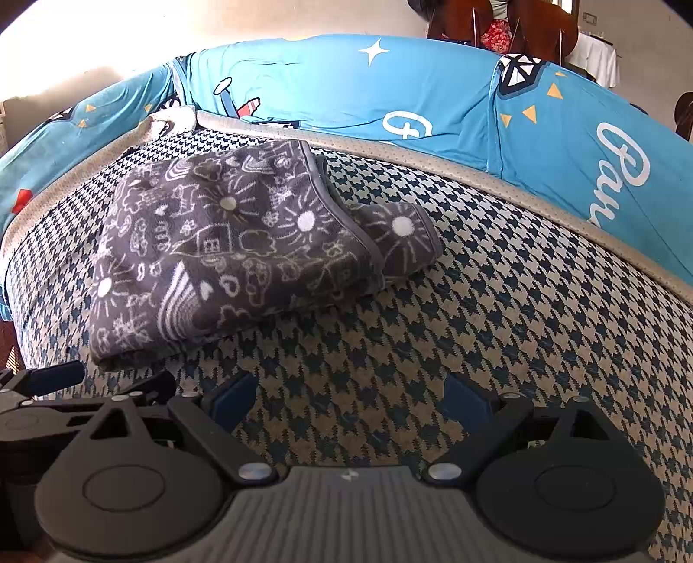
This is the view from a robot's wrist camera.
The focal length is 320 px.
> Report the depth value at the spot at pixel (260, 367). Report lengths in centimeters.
approx. 23.5 cm
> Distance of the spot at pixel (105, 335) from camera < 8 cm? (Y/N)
N
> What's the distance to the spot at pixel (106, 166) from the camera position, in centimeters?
approx. 48.9 cm
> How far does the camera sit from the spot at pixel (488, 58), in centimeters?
approx. 29.8 cm
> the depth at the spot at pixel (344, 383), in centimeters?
approx. 22.5 cm
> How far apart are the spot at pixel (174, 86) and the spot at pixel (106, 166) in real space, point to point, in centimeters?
approx. 25.0 cm
